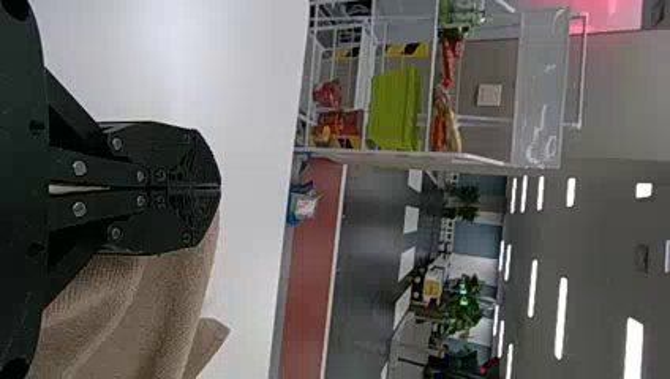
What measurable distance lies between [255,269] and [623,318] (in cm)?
443.6

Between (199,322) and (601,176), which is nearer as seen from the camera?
(199,322)

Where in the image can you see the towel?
(149, 315)

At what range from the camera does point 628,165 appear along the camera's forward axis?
180.7cm

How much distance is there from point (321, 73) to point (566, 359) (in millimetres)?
5503

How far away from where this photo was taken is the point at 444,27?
57.10 inches

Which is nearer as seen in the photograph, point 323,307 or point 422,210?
point 323,307

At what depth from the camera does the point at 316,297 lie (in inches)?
114.16

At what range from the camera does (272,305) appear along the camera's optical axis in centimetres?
57.3

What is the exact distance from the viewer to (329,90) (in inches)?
61.98

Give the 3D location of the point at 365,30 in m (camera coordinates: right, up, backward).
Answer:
(0.171, 0.882, -1.910)

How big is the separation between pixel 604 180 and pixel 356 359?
325.1 cm

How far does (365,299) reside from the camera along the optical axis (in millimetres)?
4387

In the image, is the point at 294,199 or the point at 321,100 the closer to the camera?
the point at 321,100

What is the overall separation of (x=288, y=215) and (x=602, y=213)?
4.178 m

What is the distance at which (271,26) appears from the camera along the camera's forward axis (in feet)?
1.648

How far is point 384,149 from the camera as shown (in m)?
1.472

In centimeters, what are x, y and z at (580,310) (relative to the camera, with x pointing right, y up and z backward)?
(335.9, -167.6, -463.2)
